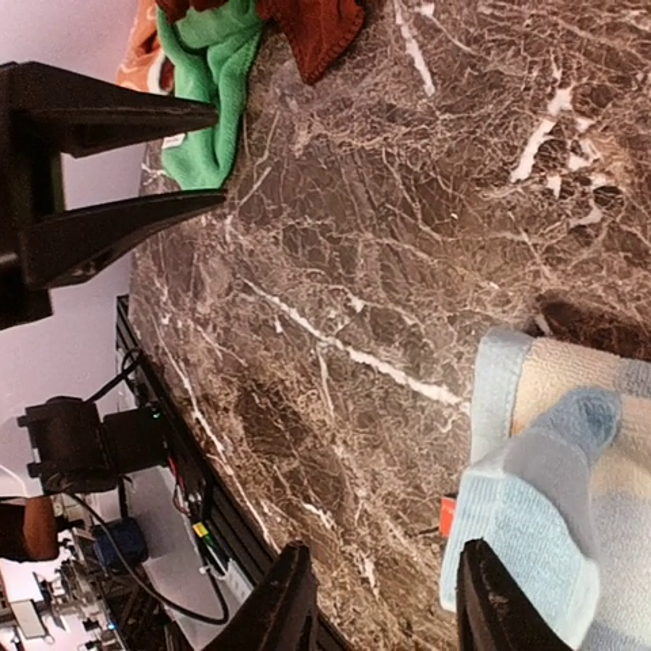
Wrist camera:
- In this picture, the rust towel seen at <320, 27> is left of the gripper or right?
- left
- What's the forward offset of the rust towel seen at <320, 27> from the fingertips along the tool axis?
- 0.181 meters
